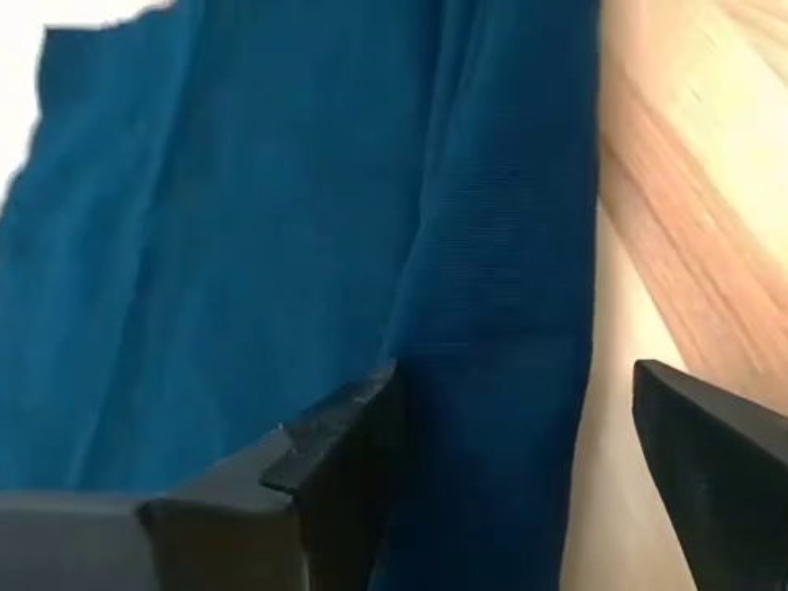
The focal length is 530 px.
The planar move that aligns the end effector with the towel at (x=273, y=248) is 76 millimeters to the left and 13 millimeters up.
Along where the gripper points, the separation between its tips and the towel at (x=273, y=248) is 73 millimeters.
